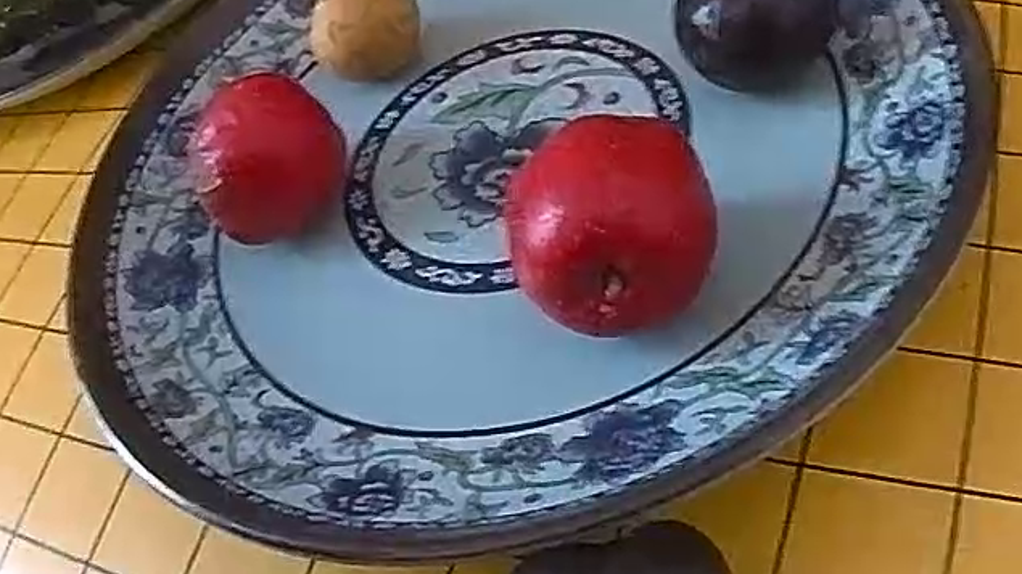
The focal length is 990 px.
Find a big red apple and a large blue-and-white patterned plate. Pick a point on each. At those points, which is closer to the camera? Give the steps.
Big red apple: pixel (614, 222), depth ≈ 13.4 cm
Large blue-and-white patterned plate: pixel (927, 126), depth ≈ 15.6 cm
Compare the depths: 13.4 < 15.6
Answer: big red apple
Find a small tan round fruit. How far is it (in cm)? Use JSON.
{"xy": [364, 24], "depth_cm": 18.3}
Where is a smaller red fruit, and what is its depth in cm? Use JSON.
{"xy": [267, 158], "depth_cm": 16.0}
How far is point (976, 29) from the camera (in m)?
0.156
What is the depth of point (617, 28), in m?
0.195
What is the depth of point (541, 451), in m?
0.143
